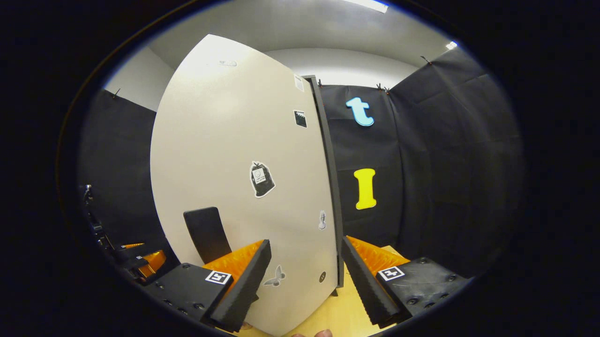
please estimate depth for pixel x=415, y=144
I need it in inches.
29.9
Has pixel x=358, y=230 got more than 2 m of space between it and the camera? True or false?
False
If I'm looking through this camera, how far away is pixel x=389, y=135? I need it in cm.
91.7
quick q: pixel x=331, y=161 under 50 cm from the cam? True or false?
True
